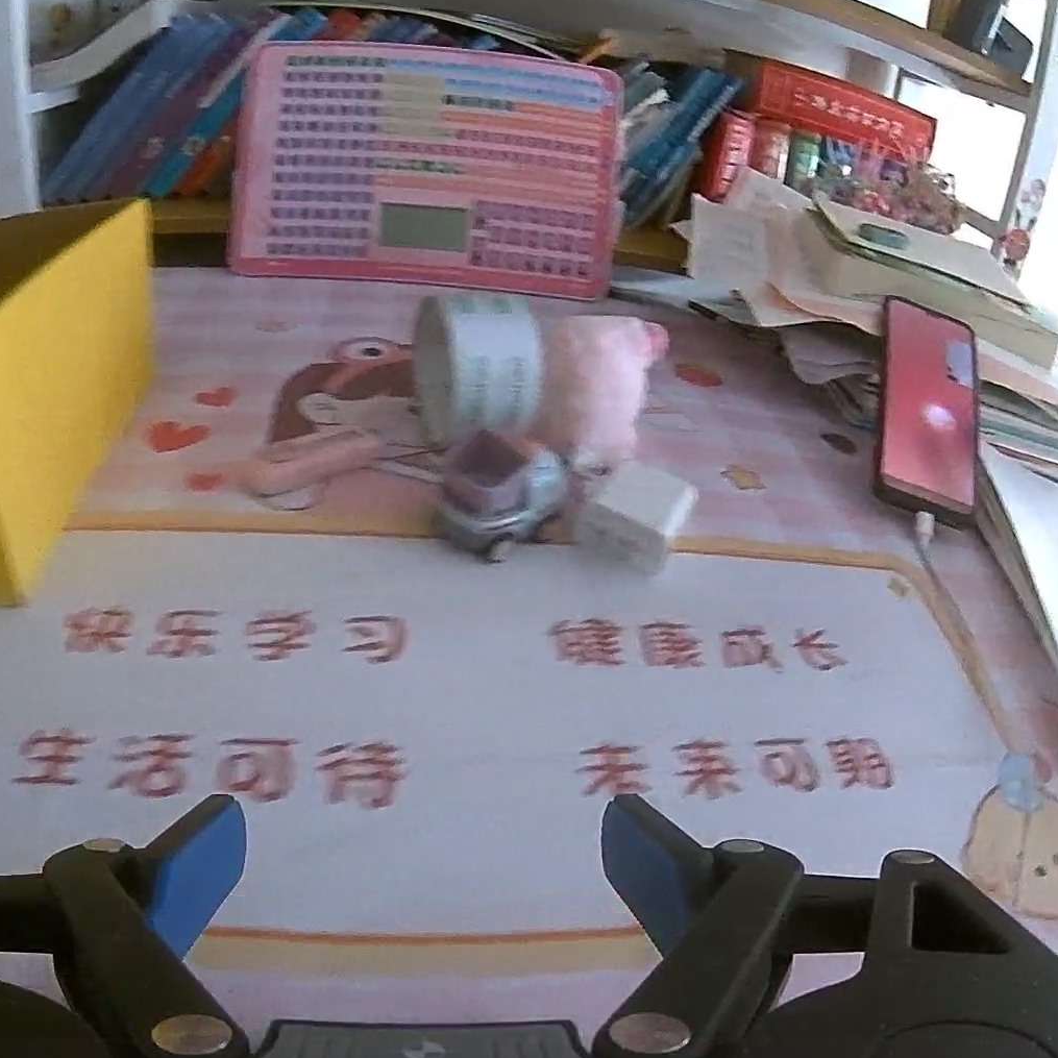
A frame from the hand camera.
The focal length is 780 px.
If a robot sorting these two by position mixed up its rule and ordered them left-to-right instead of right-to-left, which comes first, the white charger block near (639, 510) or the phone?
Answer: the white charger block
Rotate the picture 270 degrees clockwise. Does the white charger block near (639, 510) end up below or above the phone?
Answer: below
